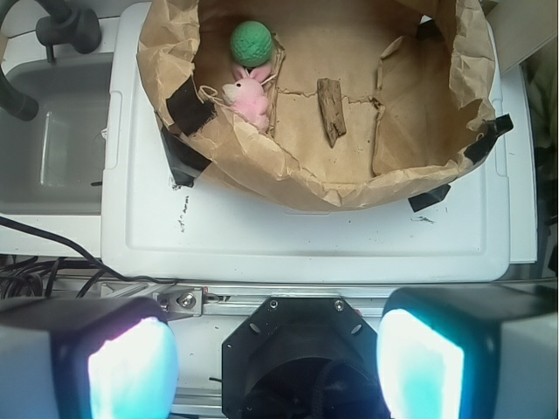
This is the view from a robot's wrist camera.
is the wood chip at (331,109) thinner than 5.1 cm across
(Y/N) Y
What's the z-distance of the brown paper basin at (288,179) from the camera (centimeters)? 15.5 cm
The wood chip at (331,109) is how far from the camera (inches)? 10.7 in
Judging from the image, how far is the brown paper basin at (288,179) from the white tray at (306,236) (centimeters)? 13.1 cm
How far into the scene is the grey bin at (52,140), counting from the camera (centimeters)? 31.3 cm
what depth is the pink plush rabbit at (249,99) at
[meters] 0.250 m
